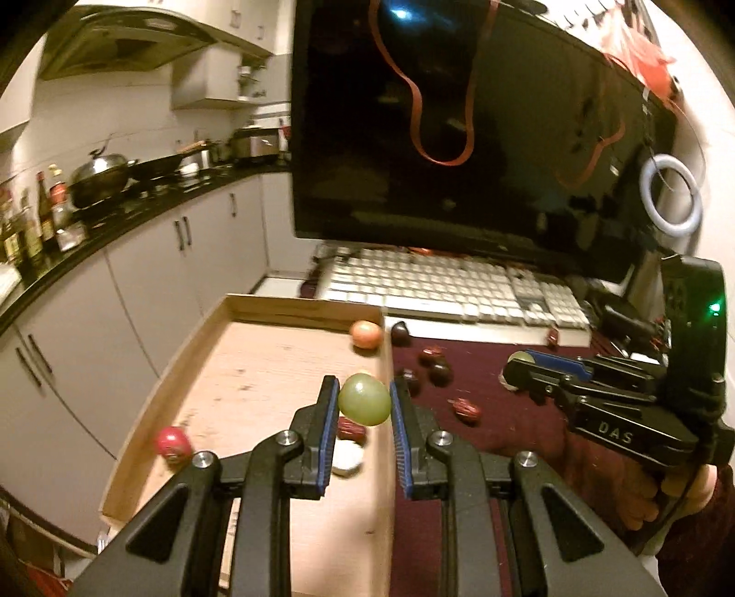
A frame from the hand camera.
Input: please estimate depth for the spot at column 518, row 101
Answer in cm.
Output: approximately 27.2 cm
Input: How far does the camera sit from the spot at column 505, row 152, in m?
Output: approximately 0.331 m
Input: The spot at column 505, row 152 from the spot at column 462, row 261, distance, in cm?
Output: approximately 19.2 cm
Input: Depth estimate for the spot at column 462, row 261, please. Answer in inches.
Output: approximately 17.2 in
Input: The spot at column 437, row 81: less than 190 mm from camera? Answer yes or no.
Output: no
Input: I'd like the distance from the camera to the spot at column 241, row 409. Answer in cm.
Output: approximately 23.1 cm
